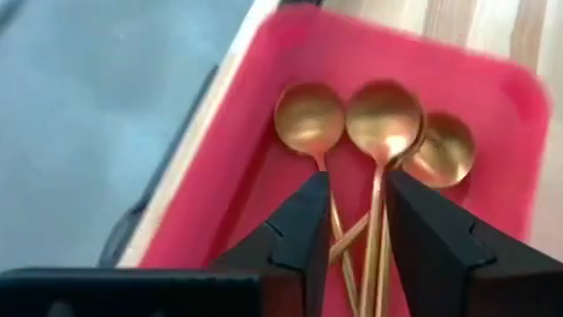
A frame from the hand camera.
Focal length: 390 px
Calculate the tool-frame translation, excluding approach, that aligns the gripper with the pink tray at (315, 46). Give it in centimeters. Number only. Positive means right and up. -1.7, 2.3
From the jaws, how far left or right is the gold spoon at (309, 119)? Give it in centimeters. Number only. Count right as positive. -2.0
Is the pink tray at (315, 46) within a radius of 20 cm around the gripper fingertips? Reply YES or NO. YES
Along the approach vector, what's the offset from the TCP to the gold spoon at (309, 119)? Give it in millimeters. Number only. 91
